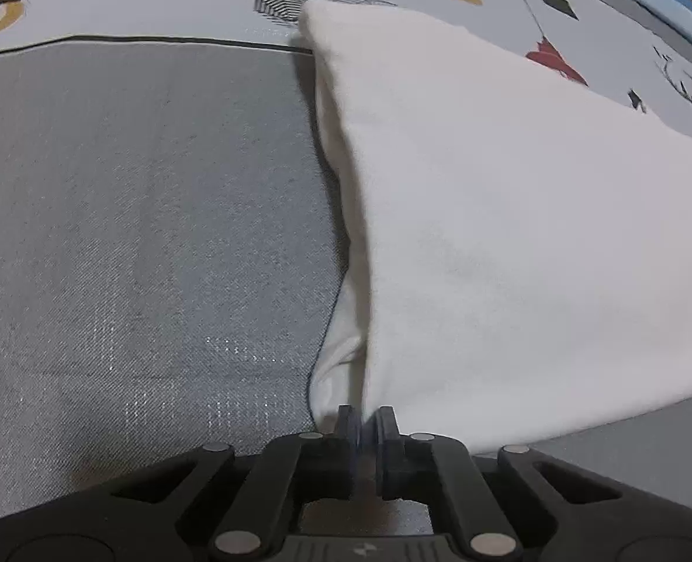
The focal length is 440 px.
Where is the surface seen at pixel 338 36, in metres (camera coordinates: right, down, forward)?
(-0.006, -0.146, 0.230)

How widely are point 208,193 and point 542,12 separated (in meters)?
0.425

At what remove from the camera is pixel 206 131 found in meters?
0.218

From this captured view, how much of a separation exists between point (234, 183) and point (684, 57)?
84.9 centimetres

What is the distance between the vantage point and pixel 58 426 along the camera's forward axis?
154 mm

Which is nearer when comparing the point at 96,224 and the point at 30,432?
the point at 30,432

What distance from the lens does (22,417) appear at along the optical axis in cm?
14.9

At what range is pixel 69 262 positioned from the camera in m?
0.177

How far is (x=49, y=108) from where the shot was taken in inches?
7.68

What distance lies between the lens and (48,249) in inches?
6.91

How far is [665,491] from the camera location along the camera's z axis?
22.9 cm

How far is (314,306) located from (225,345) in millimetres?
46

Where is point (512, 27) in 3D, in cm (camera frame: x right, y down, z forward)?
(15.6, -24.9, 34.6)

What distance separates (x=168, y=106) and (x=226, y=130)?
0.127ft

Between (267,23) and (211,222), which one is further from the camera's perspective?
(267,23)

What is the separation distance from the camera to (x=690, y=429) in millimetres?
254

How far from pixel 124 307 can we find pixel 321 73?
16.1cm

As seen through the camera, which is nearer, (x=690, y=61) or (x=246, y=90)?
(x=246, y=90)

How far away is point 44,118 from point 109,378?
0.155 metres

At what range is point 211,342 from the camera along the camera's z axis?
0.186m

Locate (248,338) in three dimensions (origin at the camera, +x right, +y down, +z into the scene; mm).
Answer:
(-44, 26, 192)

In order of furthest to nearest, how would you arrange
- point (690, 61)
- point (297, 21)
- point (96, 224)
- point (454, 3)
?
point (690, 61), point (454, 3), point (297, 21), point (96, 224)

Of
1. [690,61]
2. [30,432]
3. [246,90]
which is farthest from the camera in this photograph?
[690,61]
